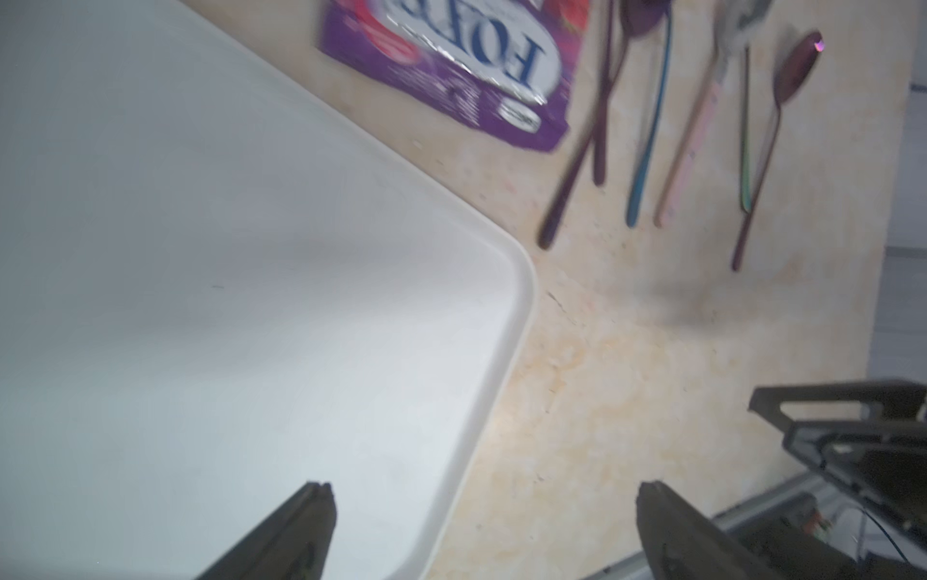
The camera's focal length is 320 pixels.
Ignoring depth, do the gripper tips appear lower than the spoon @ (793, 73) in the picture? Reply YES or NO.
YES

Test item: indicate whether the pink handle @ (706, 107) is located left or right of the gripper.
right

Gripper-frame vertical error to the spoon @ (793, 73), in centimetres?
12.8 cm up

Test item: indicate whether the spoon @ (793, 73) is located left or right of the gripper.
right

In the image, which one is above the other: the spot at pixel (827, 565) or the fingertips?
the fingertips

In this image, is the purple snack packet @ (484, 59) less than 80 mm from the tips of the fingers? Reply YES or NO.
NO

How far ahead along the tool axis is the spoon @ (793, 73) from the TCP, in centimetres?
roughly 28.5 cm

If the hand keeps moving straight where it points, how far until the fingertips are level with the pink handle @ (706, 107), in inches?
roughly 9.2 in

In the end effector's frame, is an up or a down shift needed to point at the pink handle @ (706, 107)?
up

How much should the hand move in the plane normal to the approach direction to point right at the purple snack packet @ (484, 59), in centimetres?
0.7 cm right, then 11.4 cm up

